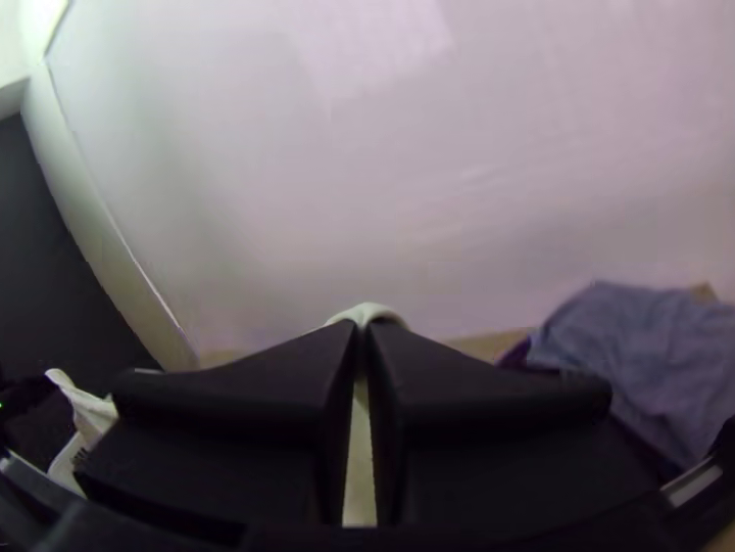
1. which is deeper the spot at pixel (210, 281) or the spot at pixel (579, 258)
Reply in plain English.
the spot at pixel (210, 281)
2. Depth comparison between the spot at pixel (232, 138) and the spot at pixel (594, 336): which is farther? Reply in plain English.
The spot at pixel (232, 138) is the farther one.
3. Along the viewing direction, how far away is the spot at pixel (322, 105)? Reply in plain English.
Looks like 57.5 cm.
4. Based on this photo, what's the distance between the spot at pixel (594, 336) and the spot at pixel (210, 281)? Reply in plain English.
Approximately 97.9 cm.
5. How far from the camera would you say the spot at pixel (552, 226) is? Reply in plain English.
Somewhere near 57.2 cm.
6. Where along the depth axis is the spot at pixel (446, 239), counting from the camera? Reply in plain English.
65.8 cm or so.
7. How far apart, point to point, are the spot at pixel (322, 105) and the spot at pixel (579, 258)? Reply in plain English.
About 56.3 cm.
